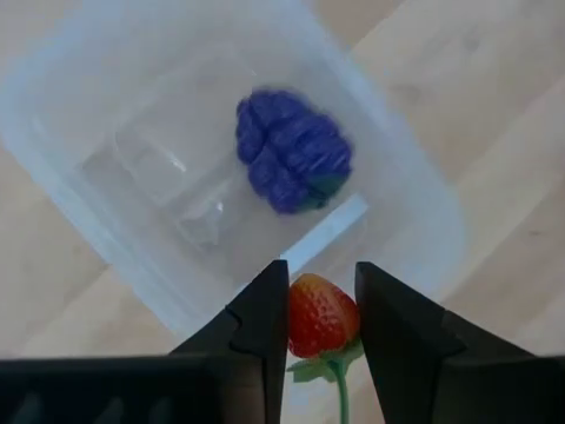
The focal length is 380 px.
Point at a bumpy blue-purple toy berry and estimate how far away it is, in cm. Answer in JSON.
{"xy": [293, 147], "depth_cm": 15.8}
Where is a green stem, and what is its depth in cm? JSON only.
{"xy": [334, 365], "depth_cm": 10.1}
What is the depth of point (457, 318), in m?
0.071
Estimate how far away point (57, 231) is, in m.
0.191
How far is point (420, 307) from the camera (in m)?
0.076
